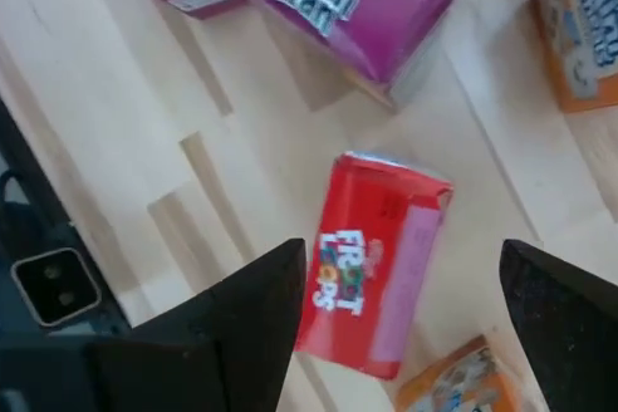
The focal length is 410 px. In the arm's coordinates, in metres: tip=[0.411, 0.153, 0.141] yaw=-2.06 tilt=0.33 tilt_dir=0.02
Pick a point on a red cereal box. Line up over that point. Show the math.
Red cereal box: pixel (390, 197)
Spot straight below the gripper: (411, 241)
Error right in the picture ≈ -0.006 m
Error up in the picture ≈ 0.014 m
Picture right, in the arm's axes = (cos(yaw), sin(yaw)) = (cos(-2.06), sin(-2.06)) = (-0.470, -0.883)
Picture up, in the arm's axes = (-sin(yaw), cos(yaw)) = (0.883, -0.470)
Move = error right × picture right + error up × picture up = -0.006 × (-0.470, -0.883) + 0.014 × (0.883, -0.470) = (0.015, -0.001) m
Target = tip + move = (0.411, 0.153) + (0.015, -0.001) = (0.426, 0.152) m
Length of the move = √(0.015² + (-0.001)²) = 0.015 m
Lined up before the move (within 0.02 m)? 0.015 < 0.02, so yes
